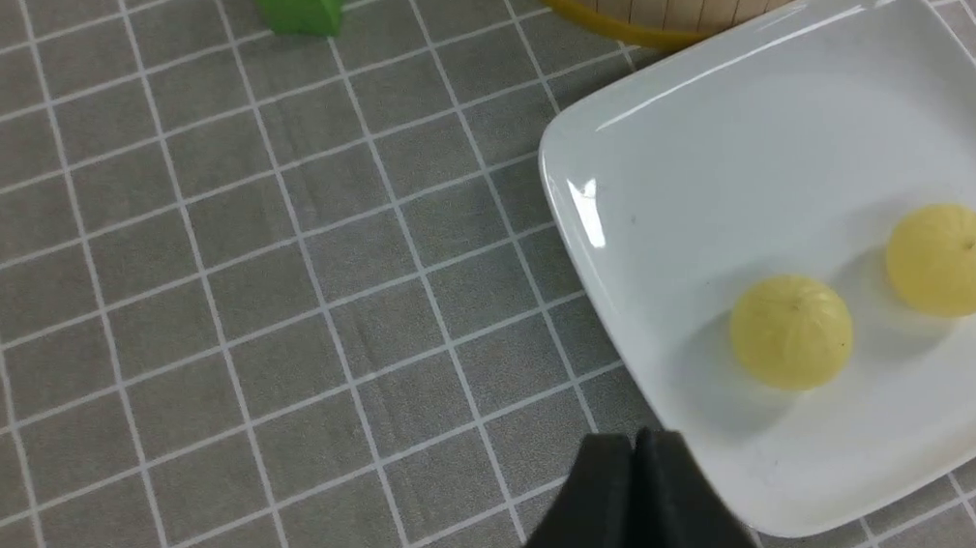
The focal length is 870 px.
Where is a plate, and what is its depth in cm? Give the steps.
Pixel: (748, 119)
Edge pixels: (714, 37), (965, 463)
Size in pixels = √((965 - 714)² + (463 - 37)²) = 494 px
Real size ≈ 24.5 cm
Depth = focal length · real size / size in pixels = 870 · 24.5 / 494 = 43.1 cm
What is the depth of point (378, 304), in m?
0.427
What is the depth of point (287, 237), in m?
0.438
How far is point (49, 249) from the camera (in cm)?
43.1
